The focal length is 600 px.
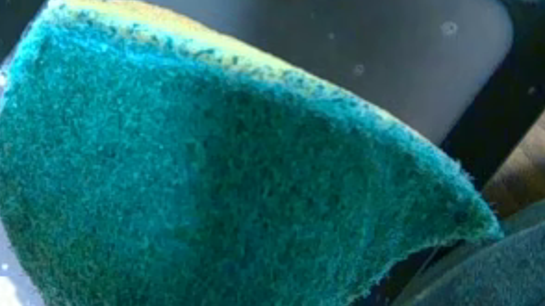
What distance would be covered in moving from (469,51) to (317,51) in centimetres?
6.6

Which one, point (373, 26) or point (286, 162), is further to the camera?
point (373, 26)

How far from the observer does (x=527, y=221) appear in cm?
27.6

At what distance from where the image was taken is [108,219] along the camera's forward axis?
0.060 metres

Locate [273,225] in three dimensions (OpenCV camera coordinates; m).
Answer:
(0.000, 0.007, 0.062)

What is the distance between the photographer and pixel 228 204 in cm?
6.0

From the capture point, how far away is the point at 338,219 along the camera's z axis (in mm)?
65

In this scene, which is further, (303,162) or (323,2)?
(323,2)

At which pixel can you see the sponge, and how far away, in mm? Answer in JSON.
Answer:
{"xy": [197, 232], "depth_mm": 60}

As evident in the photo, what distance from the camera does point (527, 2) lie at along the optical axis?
0.265 metres

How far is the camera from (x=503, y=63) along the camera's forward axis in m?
0.276

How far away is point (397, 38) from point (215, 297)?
0.738 ft

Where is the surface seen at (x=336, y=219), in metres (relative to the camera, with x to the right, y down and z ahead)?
(0.006, 0.007, 0.065)

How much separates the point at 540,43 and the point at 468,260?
9.4cm

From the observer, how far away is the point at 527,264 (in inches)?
11.13

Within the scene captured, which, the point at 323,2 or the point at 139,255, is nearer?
the point at 139,255

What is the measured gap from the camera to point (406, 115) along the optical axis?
0.272 metres
